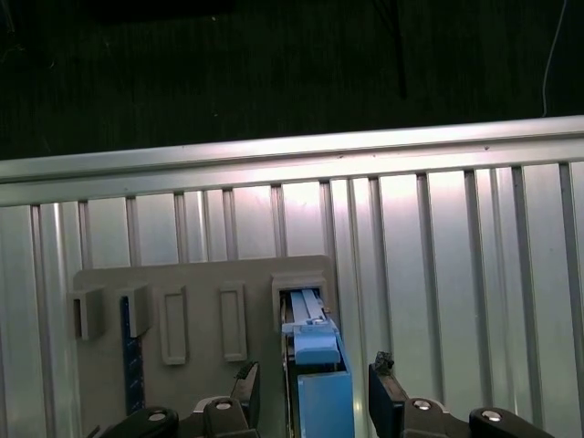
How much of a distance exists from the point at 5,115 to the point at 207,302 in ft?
3.989

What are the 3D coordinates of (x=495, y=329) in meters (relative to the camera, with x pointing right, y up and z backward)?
(0.166, -0.087, -0.292)

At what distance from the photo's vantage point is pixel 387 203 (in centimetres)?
29.3

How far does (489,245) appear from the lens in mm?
293

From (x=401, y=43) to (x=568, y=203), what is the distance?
983 millimetres

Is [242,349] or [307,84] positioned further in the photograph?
[307,84]

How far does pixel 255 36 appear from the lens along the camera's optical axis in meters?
1.101

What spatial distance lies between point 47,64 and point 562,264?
53.67 inches

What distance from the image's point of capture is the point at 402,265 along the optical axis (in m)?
0.293

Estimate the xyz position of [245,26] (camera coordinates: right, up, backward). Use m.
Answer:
(-0.145, 0.602, -1.101)

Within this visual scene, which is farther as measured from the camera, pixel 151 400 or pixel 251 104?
pixel 251 104

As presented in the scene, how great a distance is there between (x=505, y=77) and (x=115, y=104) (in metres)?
1.212

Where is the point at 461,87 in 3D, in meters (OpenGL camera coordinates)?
(0.525, 0.422, -1.111)

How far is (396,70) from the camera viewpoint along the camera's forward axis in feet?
3.629

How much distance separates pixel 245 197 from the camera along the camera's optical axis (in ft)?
0.960

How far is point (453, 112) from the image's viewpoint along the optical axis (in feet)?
3.632

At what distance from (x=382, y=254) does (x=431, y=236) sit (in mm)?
42

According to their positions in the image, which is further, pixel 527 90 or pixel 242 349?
pixel 527 90

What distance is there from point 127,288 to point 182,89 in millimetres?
964

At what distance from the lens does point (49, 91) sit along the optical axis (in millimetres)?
1094

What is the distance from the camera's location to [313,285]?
255 millimetres
